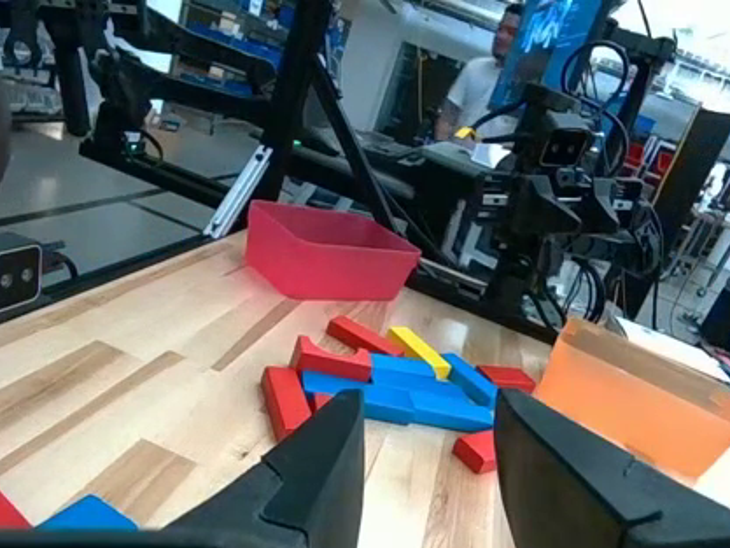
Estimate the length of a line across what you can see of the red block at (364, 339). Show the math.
True size ≈ 7.6 cm
Edge pixels: (330, 322), (399, 357)
Size in the image = sqrt((399 - 330)^2 + (357 - 322)^2) = 77 px
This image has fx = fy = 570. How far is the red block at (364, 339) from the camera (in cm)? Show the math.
Distance = focal length * true size / size in the image = 570 * 7.6 / 77 = 56.3 cm
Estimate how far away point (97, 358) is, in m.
0.393
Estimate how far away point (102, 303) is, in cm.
45.9
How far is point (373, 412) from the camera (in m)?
0.439
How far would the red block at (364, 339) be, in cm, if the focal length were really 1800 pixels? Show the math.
Distance = focal length * true size / size in the image = 1800 * 7.6 / 77 = 177.7 cm
